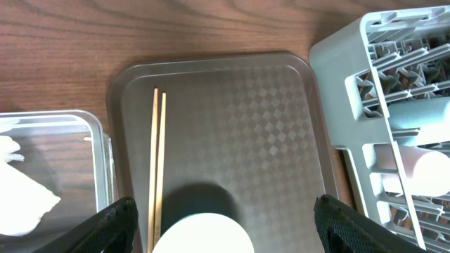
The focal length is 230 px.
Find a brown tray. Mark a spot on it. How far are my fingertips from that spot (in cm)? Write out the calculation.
Where the fingertips would meet: at (224, 207), depth ~ 9.5 cm
Brown tray: at (249, 166), depth ~ 32.5 cm
Forward = object depth - fingertip depth = 32.5 - 9.5 = 23.0 cm
Right of the fingertips ~ 3.3 cm
Down from the fingertips ~ 2.2 cm
Total distance = sqrt(forward**2 + right**2 + down**2) = sqrt(23.0**2 + 3.3**2 + 2.2**2) = 23.3 cm
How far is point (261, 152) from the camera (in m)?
0.33
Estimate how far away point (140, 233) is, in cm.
27.8
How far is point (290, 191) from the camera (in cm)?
33.8
